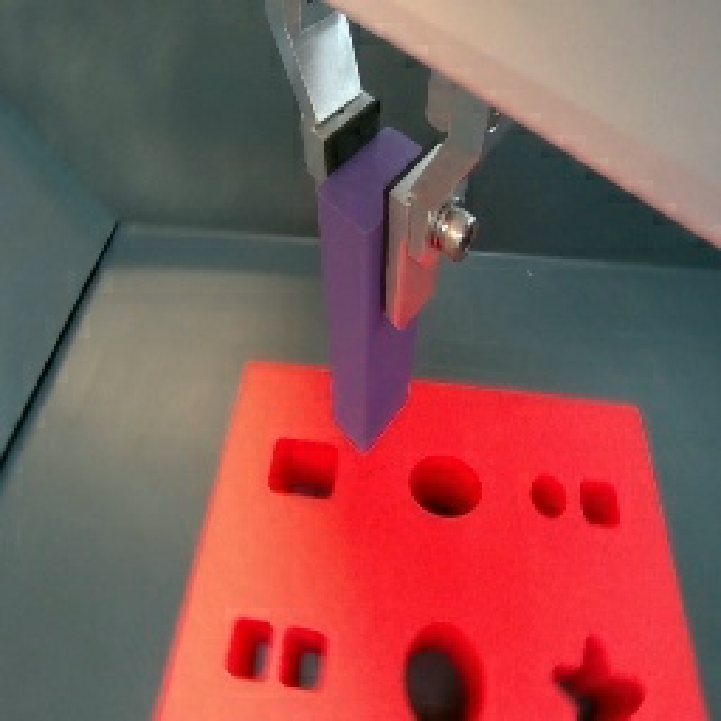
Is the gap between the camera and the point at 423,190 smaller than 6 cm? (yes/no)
no
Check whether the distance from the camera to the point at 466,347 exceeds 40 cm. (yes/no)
no
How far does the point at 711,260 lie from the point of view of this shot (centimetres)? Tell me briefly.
It's about 34.5 cm away.
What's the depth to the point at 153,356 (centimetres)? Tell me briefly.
33.4 cm or so.
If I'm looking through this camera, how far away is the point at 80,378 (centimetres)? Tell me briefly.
About 32.6 cm.
